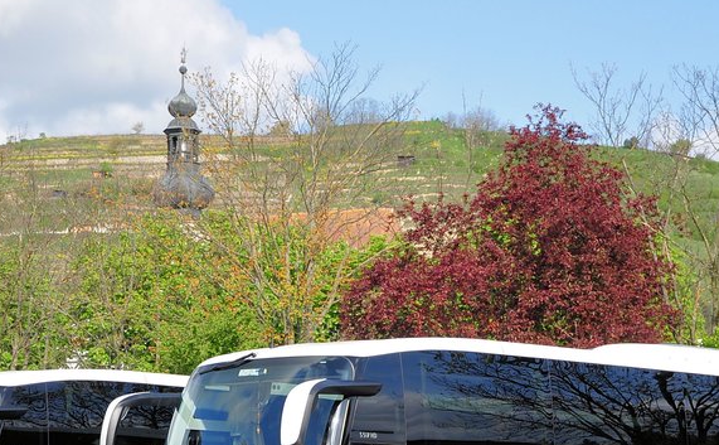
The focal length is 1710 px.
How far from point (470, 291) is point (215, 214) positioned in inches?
321

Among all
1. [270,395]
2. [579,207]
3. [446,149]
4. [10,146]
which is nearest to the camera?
[270,395]

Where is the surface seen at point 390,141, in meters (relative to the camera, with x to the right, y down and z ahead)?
(0.67, -1.71, 36.52)

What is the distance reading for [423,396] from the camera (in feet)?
51.7

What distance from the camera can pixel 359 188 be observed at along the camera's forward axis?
1510 inches

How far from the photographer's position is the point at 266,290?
3653cm

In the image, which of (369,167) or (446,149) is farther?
(446,149)

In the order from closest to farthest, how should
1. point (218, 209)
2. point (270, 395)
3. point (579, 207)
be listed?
1. point (270, 395)
2. point (579, 207)
3. point (218, 209)

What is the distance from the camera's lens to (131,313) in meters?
41.9

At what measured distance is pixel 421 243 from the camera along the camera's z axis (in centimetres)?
3351

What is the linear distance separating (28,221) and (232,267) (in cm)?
849

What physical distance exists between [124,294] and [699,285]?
1478 centimetres

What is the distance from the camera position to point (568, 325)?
103ft

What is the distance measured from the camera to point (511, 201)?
105 ft

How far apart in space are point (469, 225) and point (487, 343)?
53.0 feet

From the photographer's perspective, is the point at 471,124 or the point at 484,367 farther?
the point at 471,124

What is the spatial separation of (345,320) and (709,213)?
12257 millimetres

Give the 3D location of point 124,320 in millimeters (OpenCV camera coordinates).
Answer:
(-5790, 2418, 42175)

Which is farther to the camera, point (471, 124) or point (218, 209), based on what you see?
point (471, 124)

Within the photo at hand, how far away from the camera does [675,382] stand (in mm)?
17891

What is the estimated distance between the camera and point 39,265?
1669 inches

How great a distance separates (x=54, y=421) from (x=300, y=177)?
17436 millimetres

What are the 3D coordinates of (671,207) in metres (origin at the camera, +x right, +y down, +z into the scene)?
(6.83, -0.33, 37.36)
